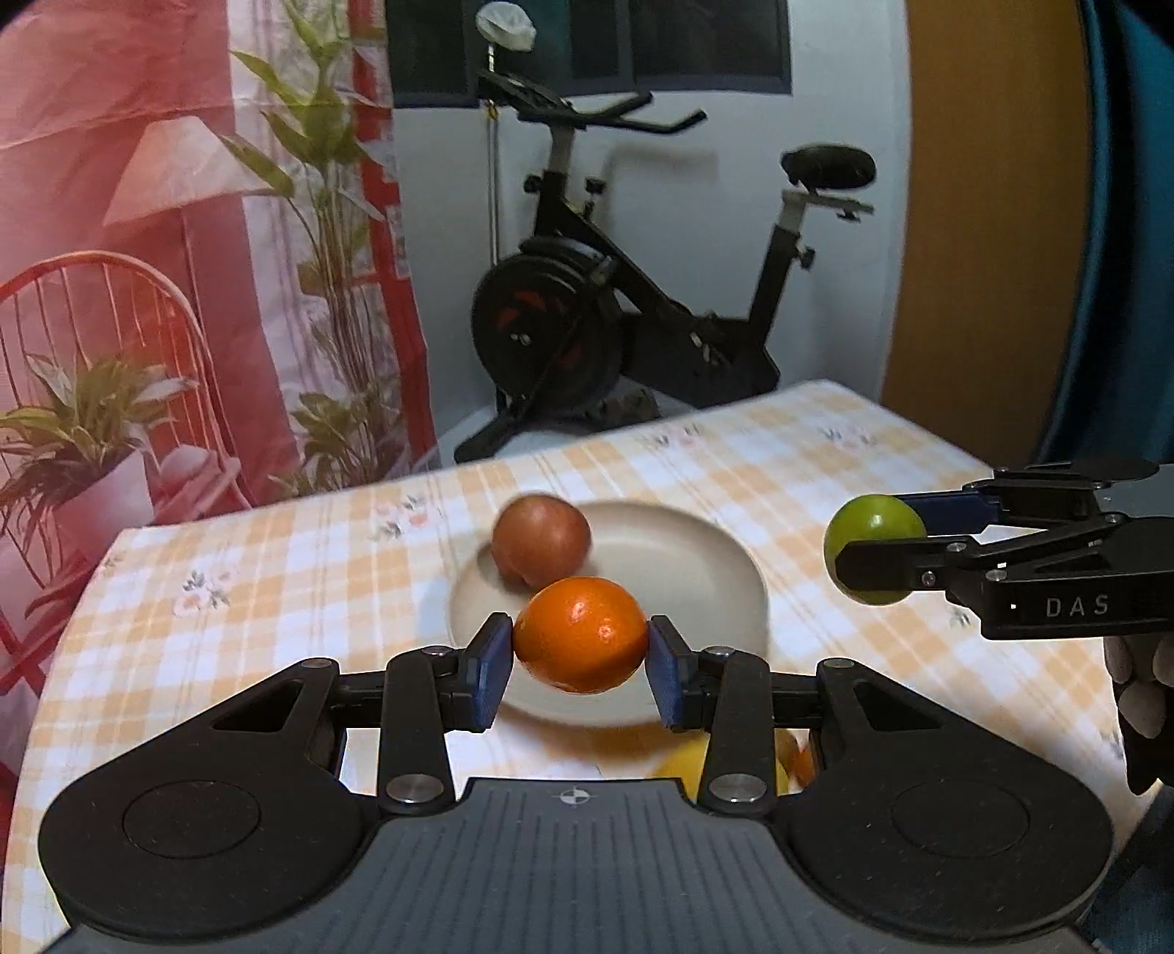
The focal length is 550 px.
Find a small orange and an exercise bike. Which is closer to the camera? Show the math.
Small orange: pixel (580, 637), depth ~ 13.7 cm
Exercise bike: pixel (556, 339), depth ~ 140.1 cm
Compare the depths: 13.7 < 140.1
Closer to the camera: small orange
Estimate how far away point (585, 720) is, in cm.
25.9
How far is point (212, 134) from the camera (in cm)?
47.1
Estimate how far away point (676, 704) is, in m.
0.106
